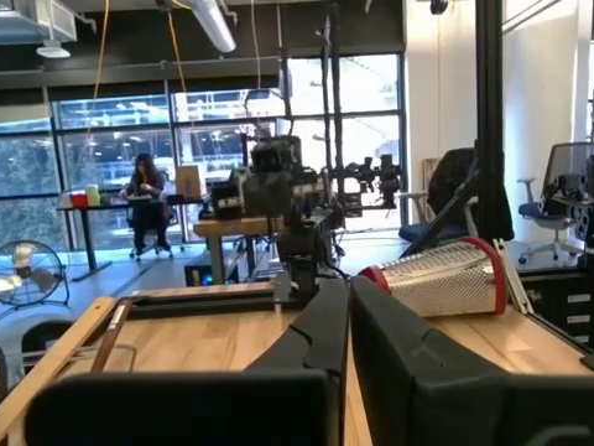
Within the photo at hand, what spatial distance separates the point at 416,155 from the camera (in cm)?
451.3

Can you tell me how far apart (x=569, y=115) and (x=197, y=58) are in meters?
4.082

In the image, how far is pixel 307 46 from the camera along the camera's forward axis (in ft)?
15.226

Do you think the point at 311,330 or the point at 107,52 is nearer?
the point at 311,330

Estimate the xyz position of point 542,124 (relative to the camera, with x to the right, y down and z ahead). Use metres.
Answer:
(2.568, -1.028, 4.061)

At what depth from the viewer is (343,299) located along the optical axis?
89 millimetres

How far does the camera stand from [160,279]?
3.943m

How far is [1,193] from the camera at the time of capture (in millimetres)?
4756

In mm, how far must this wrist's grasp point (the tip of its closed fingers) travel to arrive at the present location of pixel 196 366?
523

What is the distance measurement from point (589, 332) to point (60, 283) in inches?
156.52

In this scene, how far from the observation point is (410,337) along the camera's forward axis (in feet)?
0.228

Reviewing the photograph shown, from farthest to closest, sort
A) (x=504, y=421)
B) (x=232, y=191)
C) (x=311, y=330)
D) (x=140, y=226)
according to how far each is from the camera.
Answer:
1. (x=140, y=226)
2. (x=232, y=191)
3. (x=311, y=330)
4. (x=504, y=421)

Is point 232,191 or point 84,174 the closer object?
point 232,191

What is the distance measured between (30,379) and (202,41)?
4.929 metres

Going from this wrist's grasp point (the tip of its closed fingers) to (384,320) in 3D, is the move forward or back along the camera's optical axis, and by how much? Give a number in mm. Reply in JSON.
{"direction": "back", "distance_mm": 32}

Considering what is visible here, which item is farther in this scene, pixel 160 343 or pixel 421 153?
pixel 421 153

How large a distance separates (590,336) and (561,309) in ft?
0.273

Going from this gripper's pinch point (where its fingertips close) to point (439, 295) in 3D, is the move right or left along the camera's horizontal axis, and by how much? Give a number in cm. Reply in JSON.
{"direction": "right", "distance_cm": 21.5}

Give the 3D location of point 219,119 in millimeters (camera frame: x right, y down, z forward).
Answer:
(-910, -1223, 4801)

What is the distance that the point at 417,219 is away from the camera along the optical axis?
3.395 m

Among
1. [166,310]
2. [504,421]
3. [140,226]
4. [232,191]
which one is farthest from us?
[140,226]

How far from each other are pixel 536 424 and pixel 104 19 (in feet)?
18.144

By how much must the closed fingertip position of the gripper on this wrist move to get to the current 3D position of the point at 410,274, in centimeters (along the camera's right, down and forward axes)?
(17.2, 6.4, 54.1)

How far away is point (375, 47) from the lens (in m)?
4.578

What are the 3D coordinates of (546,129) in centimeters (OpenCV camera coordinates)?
(259.8, -97.3, 404.5)

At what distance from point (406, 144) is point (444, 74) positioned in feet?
2.767

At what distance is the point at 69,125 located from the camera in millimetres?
4791
